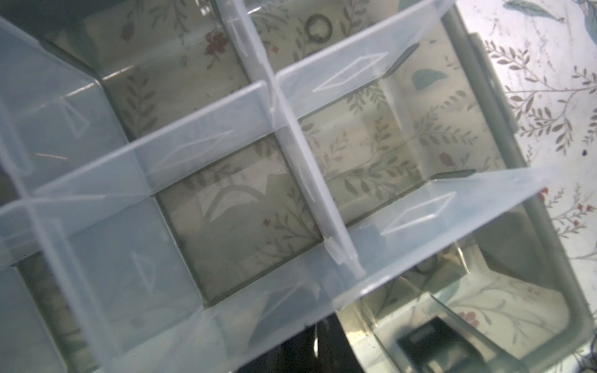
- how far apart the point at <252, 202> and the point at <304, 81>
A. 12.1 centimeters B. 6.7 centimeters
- B
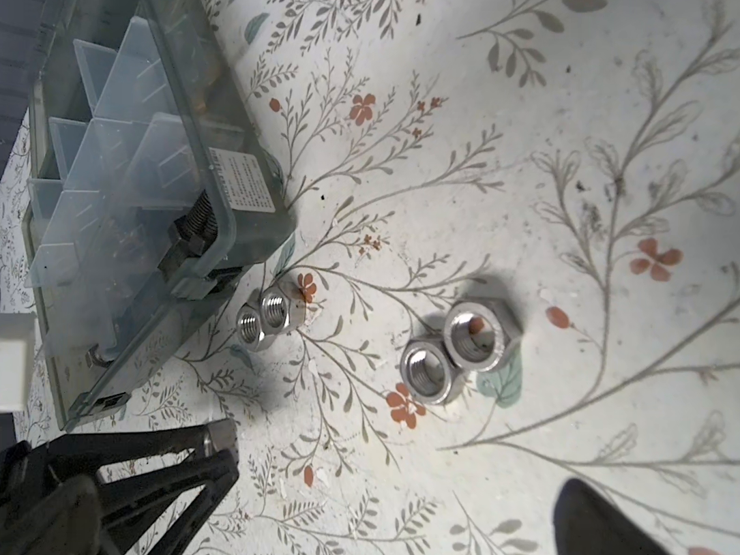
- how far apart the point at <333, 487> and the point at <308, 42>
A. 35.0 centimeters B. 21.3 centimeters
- B
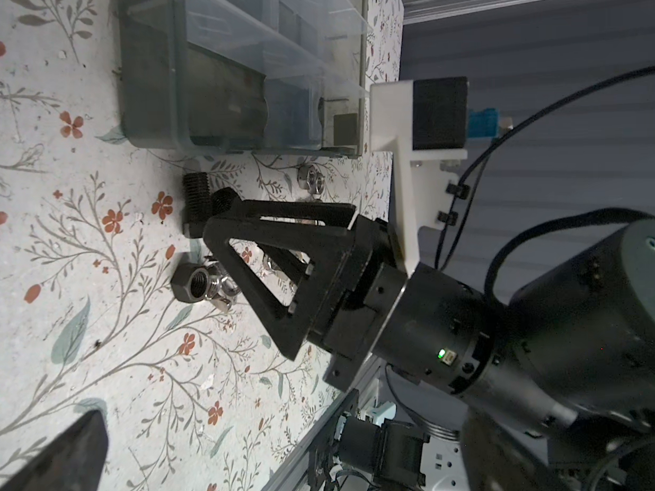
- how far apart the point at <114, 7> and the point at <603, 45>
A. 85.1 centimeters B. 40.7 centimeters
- A
